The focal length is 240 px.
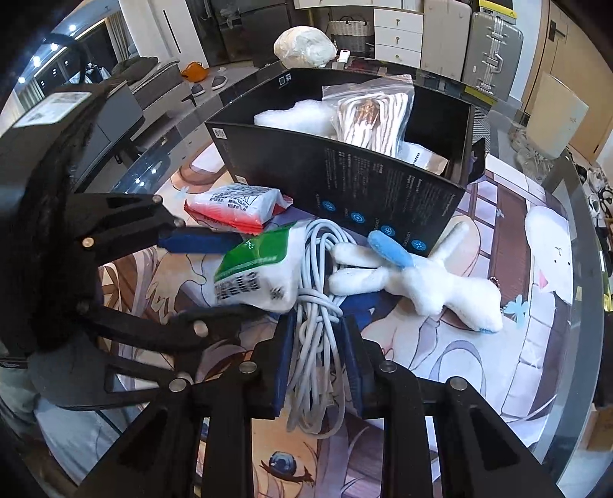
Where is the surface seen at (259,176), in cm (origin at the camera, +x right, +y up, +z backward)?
(-4.3, 6.6, -16.3)

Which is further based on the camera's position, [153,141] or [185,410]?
[153,141]

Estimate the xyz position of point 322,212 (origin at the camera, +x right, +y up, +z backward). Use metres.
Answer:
(0.003, 0.037, -0.163)

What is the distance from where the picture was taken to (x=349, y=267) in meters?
0.138

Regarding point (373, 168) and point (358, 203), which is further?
point (358, 203)

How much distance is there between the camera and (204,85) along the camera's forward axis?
157.2 cm

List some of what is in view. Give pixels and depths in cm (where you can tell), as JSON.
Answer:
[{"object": "open black cardboard box", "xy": [383, 184], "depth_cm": 11.0}, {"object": "coiled white cable", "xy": [317, 306]}]

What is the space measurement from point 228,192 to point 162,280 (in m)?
0.096

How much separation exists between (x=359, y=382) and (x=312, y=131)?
0.174m

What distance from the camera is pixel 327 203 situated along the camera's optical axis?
151mm

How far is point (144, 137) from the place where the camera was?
4.065ft

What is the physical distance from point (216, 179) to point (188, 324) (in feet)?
0.533

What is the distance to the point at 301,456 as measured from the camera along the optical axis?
104 millimetres

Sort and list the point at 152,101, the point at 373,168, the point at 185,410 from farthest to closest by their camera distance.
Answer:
the point at 152,101
the point at 373,168
the point at 185,410

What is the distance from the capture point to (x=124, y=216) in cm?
10.4

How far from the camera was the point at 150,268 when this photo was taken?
17.2 cm

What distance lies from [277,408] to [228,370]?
2.2 cm

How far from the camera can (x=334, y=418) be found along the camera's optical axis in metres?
0.113
